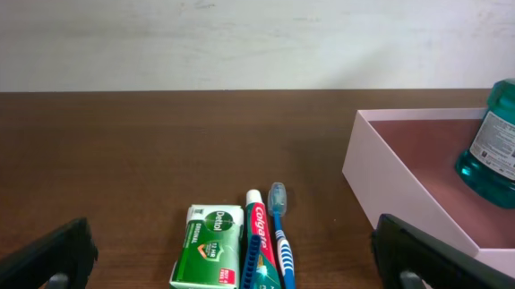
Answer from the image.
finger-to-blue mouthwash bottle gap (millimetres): 372
